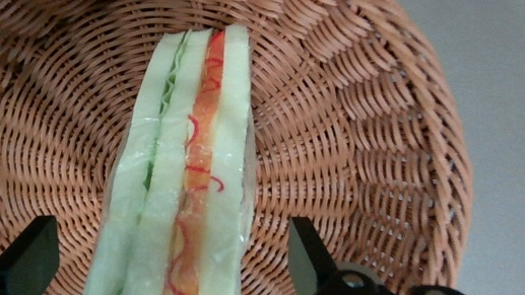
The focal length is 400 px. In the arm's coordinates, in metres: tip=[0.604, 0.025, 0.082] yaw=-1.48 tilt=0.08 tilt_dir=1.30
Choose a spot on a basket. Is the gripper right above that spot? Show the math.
Basket: at (356, 101)
Going straight down, the gripper lands at: (176, 222)
Error right in the image ≈ 0.088 m
Error up in the image ≈ 0.042 m
Image right, in the arm's axes = (cos(yaw), sin(yaw)) = (cos(-1.48), sin(-1.48)) = (0.091, -0.996)
Image up, in the arm's axes = (-sin(yaw), cos(yaw)) = (0.996, 0.091)
Move = error right × image right + error up × image up = 0.088 × (0.091, -0.996) + 0.042 × (0.996, 0.091) = (0.050, -0.084) m
New position = tip + move = (0.604, 0.025) + (0.050, -0.084) = (0.654, -0.059) m
Distance to move = √(0.050² + (-0.084)²) = 0.098 m
Lined up (within 0.02 m)? 0.098 ≥ 0.02, so no
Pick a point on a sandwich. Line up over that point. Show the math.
Sandwich: at (183, 192)
Going straight down, the gripper lands at: (176, 222)
Error right in the image ≈ 0.005 m
Error up in the image ≈ 0.020 m
Image right, in the arm's axes = (cos(yaw), sin(yaw)) = (cos(-1.48), sin(-1.48)) = (0.091, -0.996)
Image up, in the arm's axes = (-sin(yaw), cos(yaw)) = (0.996, 0.091)
Move = error right × image right + error up × image up = 0.005 × (0.091, -0.996) + 0.020 × (0.996, 0.091) = (0.020, -0.003) m
New position = tip + move = (0.604, 0.025) + (0.020, -0.003) = (0.624, 0.022) m
Distance to move = √(0.020² + (-0.003)²) = 0.02022 m
Lined up to begin with (within 0.02 m)? 0.02022 ≥ 0.02, so no
